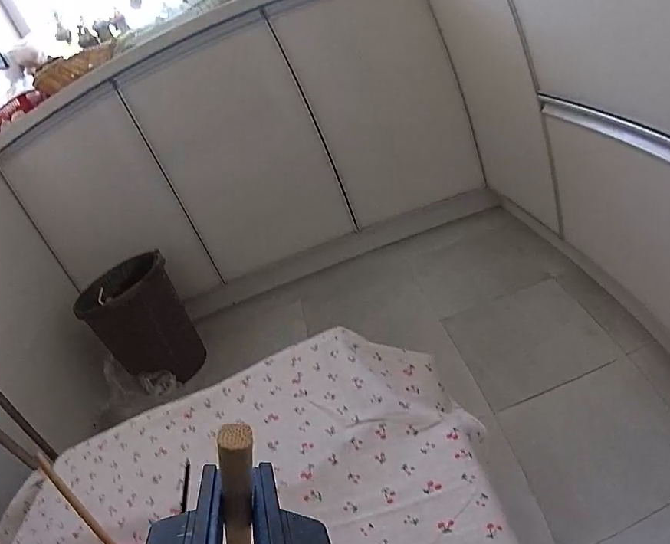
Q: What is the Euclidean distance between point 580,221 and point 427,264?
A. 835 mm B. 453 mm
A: B.
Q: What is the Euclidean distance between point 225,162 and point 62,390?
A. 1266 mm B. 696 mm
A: B.
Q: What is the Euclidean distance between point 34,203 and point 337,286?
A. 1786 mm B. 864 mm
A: B.
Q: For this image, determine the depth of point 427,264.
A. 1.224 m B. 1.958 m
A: A.
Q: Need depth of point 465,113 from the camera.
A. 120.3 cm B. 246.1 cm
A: A.
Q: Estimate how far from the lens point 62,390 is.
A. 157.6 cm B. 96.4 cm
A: B.
